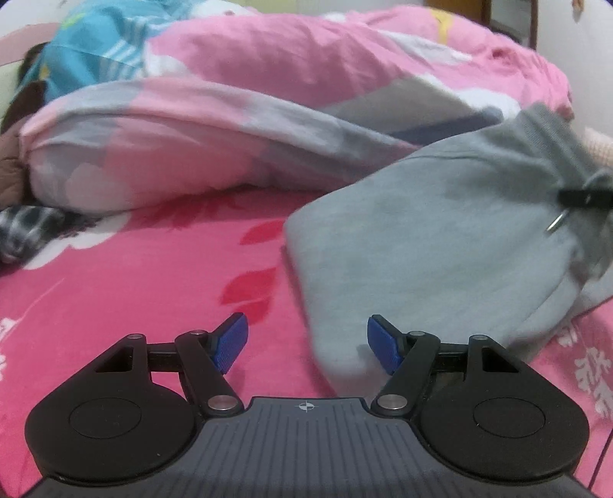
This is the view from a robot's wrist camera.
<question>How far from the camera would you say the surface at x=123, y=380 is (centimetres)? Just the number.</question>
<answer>6.2</answer>
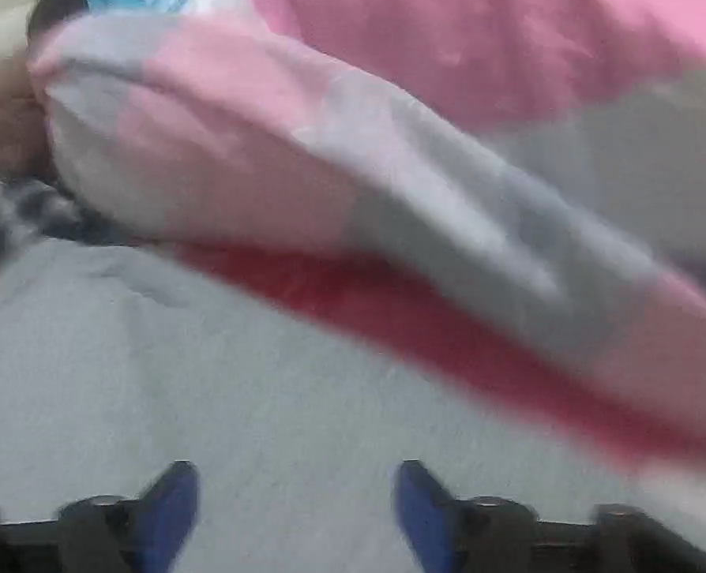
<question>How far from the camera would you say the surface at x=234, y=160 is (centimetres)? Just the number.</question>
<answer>33.0</answer>
